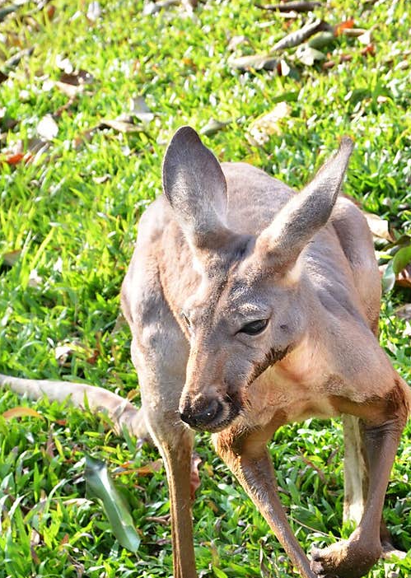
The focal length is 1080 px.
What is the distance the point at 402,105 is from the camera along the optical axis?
5215 mm

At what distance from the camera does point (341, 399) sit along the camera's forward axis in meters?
2.93

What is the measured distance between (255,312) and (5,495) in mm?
1595

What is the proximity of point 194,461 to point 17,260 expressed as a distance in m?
1.75

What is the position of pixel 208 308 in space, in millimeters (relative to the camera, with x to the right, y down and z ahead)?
(8, 47, 2611)

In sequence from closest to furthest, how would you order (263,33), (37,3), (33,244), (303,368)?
(303,368)
(33,244)
(263,33)
(37,3)

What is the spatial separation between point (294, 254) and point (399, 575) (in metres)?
1.09

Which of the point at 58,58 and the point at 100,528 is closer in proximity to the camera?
the point at 100,528

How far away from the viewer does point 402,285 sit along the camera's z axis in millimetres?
4164

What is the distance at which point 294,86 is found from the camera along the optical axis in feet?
18.7

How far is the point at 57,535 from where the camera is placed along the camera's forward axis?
358 cm

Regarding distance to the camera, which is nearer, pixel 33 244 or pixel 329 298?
pixel 329 298

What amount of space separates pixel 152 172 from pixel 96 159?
46 centimetres

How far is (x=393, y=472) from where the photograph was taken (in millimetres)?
3457

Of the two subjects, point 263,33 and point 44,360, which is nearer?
point 44,360

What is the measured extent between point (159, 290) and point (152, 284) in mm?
41

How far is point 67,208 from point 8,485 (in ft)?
6.26

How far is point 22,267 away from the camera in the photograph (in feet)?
16.5

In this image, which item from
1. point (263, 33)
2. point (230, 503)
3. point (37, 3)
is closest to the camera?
point (230, 503)

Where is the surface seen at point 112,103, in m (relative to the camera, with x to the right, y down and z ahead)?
(-0.52, -1.04, 6.16)

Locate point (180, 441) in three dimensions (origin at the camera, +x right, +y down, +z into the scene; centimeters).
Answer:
(-7, 46, 324)

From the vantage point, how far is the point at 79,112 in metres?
6.23

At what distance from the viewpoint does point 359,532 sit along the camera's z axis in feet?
8.90
